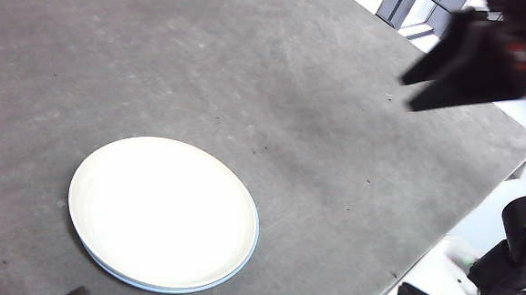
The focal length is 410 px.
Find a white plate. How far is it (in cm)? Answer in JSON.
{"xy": [163, 210], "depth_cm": 47.5}
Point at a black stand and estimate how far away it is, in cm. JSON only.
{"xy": [503, 269], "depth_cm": 51.2}
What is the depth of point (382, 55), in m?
0.932
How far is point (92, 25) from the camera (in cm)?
67.8
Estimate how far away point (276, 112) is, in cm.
67.8
